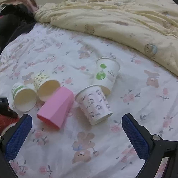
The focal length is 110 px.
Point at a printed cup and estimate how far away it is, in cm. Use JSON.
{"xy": [94, 105], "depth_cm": 21.6}
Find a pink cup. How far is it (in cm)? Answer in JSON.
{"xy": [55, 109], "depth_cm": 23.3}
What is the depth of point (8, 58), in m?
0.515
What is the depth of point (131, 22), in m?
0.383
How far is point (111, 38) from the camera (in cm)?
40.4
